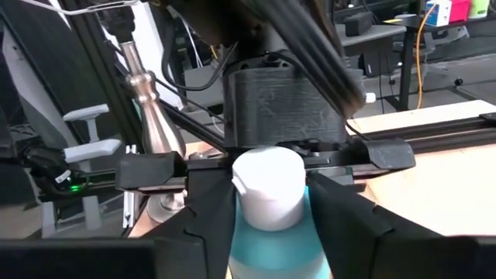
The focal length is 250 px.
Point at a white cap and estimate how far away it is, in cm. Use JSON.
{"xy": [269, 174], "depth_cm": 9.1}
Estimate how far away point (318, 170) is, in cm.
15.8
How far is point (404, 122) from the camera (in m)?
0.580
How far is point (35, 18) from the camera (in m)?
1.901
